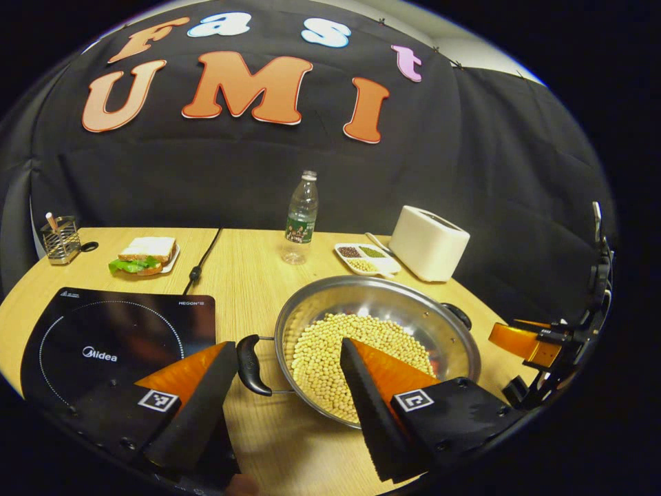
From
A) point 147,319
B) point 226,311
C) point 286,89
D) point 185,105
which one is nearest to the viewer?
point 147,319

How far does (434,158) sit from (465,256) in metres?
0.47

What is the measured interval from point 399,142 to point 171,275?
83.2 cm

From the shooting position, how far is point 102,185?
399 millimetres

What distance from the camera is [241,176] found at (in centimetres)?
59.7

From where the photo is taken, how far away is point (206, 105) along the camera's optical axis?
436 millimetres

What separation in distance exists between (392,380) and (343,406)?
142mm

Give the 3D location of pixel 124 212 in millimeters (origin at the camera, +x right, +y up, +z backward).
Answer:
(-672, 142, -486)

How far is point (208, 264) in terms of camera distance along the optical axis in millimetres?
415

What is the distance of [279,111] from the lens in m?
0.53

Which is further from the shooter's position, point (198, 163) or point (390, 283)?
point (198, 163)

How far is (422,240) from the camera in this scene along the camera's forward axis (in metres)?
0.53

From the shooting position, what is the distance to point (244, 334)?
0.27m

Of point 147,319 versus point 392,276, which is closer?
point 147,319

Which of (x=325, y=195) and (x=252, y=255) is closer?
(x=252, y=255)

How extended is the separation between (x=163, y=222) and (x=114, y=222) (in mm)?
209

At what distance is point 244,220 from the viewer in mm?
678

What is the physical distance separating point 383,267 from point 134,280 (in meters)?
0.55

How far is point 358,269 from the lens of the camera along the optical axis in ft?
1.62

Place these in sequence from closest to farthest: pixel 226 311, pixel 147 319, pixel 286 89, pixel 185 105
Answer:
pixel 147 319, pixel 226 311, pixel 185 105, pixel 286 89

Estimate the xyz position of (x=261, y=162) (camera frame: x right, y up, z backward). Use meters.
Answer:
(-0.197, 0.295, -0.599)

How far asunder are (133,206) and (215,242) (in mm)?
361

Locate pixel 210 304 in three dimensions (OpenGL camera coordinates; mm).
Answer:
(-159, -89, -257)
